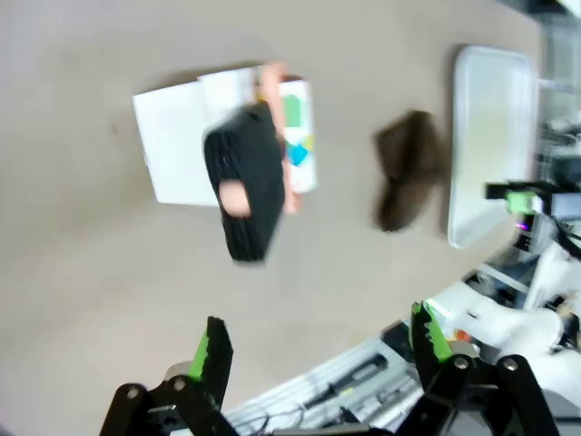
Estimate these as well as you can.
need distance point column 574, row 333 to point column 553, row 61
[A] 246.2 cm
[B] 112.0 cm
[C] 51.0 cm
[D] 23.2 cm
A
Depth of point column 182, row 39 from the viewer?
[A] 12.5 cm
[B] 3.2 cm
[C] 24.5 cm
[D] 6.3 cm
C
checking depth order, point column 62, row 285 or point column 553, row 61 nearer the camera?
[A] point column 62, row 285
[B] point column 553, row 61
A
